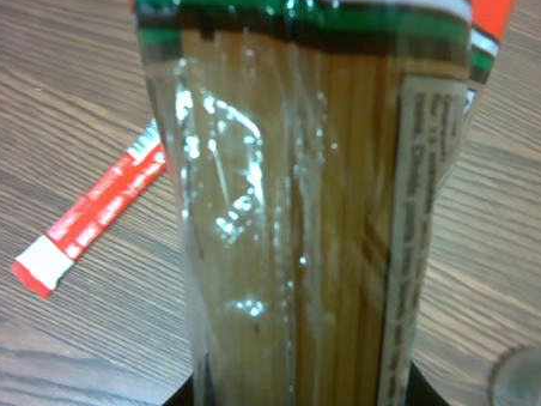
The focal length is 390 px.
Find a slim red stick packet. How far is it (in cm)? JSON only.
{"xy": [43, 262], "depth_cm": 27.3}
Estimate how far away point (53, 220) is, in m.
0.283
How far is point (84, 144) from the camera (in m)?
0.293
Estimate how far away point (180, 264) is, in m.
0.287
